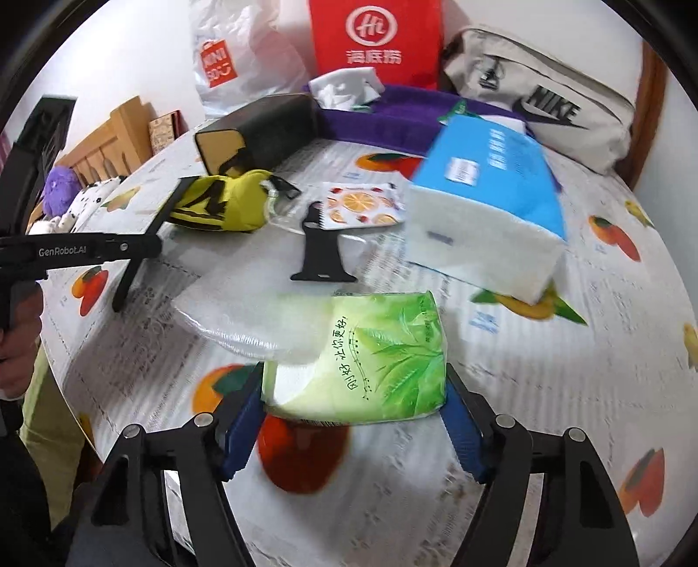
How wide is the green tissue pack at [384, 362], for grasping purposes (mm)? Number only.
71
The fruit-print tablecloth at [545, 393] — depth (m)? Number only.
0.108
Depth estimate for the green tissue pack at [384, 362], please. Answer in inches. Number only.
3.8
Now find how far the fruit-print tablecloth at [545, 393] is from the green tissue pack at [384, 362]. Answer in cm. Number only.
9.3
